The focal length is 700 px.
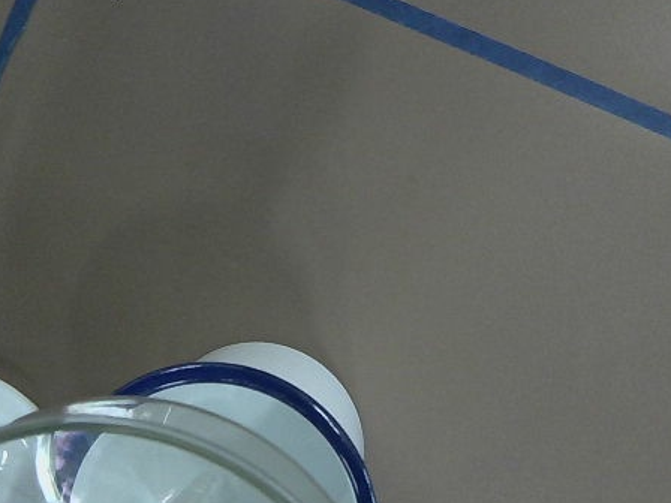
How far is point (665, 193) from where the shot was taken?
31.3 centimetres

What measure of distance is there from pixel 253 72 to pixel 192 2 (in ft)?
0.141

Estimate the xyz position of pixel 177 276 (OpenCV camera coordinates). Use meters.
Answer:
(-0.074, 0.012, 0.325)

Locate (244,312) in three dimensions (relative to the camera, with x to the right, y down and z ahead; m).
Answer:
(-0.042, 0.028, 0.323)

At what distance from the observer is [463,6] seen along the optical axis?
0.317m

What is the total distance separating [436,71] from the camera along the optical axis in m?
0.318

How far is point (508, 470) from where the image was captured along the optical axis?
1.045ft

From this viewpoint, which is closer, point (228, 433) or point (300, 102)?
point (228, 433)

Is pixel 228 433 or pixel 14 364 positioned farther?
pixel 14 364

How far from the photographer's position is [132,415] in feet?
0.641

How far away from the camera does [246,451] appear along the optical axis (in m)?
0.194

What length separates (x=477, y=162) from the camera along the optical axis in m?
0.317

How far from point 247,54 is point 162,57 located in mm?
40

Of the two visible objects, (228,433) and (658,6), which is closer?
(228,433)

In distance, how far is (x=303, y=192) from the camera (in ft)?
1.055

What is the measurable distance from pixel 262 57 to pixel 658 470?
10.27 inches

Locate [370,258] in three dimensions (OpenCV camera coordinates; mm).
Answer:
(16, 3, 320)

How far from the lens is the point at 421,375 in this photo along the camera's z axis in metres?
0.320

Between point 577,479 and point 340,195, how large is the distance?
0.170 metres

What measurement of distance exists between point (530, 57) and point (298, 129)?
4.28 inches
